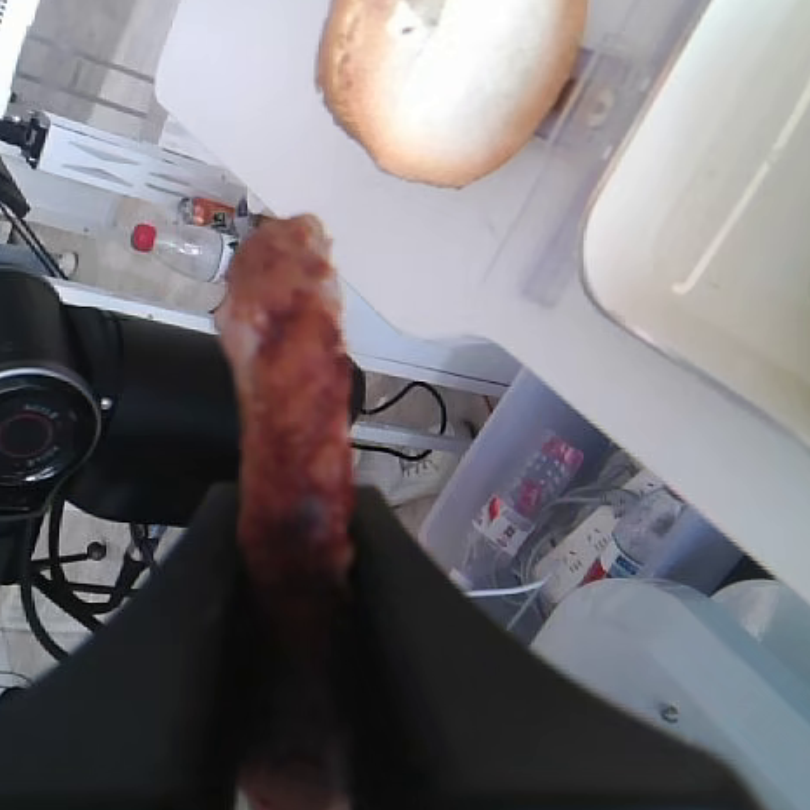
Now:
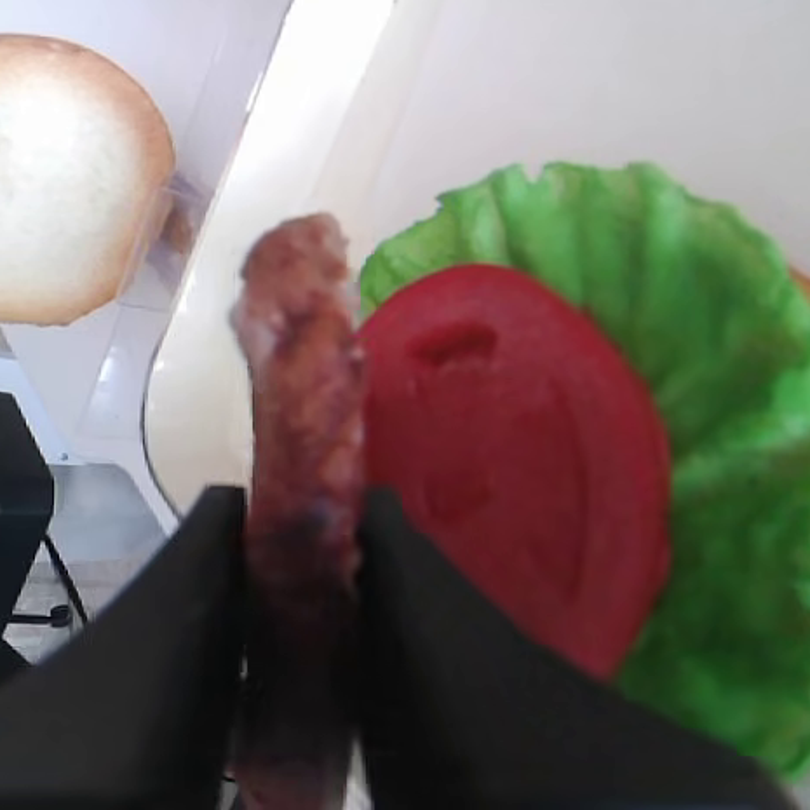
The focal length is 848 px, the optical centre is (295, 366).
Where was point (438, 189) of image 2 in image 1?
out of view
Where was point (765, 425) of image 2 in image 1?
out of view
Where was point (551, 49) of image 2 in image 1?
out of view
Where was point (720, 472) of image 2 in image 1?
out of view
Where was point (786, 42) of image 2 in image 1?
out of view
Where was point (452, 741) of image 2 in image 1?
on the gripper
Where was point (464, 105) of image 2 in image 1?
out of view
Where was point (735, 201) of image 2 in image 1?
out of view
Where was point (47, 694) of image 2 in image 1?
on the gripper
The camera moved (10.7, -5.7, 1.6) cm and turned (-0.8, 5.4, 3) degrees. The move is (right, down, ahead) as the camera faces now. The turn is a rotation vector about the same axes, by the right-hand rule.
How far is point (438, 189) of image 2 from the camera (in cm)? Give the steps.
Same point in image 1: out of view, so can't triangulate
Estimated depth ≈ 20.5 cm
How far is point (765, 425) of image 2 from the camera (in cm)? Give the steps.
Same point in image 1: out of view, so can't triangulate
Estimated depth ≈ 11.7 cm
